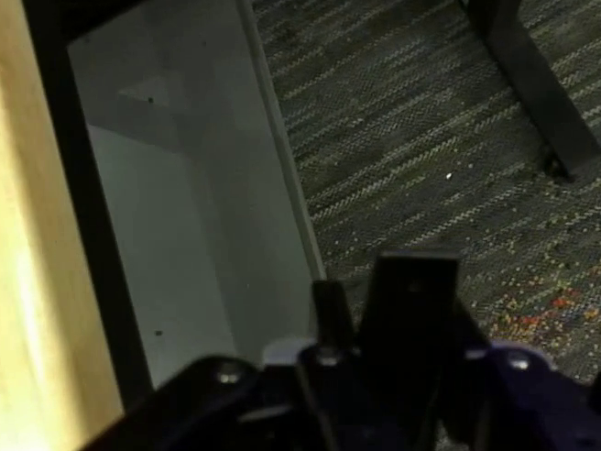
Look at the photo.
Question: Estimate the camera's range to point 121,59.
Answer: 146.0 centimeters

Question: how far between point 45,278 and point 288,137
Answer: 111.1 centimeters

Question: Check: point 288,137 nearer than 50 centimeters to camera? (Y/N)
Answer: N

